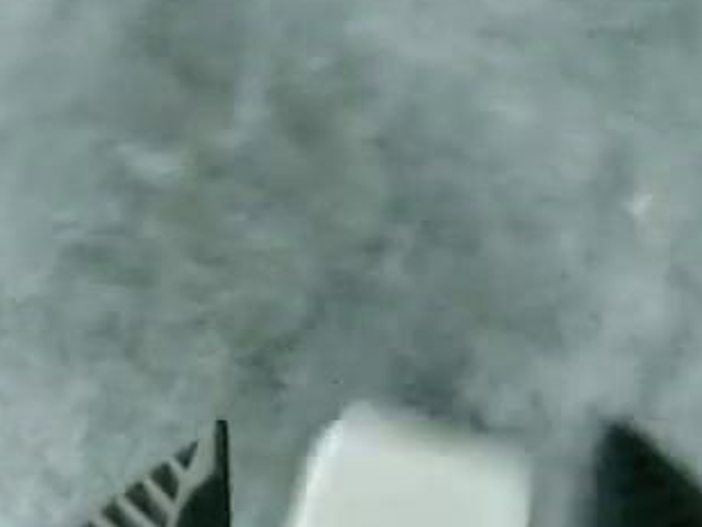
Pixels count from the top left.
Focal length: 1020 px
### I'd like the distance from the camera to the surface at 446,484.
0.132 metres

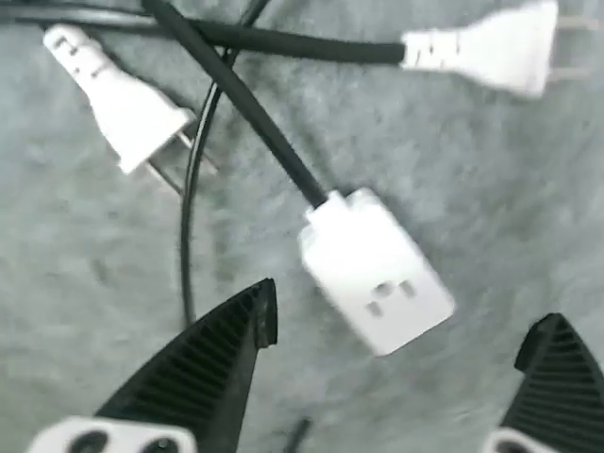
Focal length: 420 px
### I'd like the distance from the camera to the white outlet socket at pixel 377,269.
0.136 metres

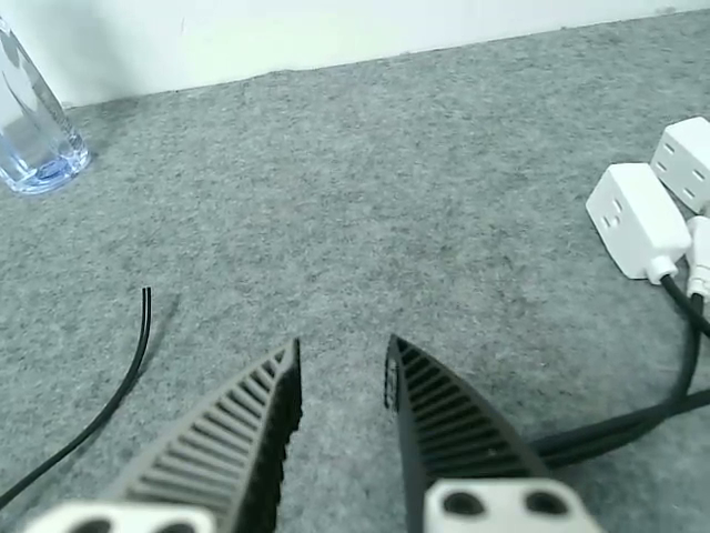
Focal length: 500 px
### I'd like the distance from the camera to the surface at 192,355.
0.239 metres

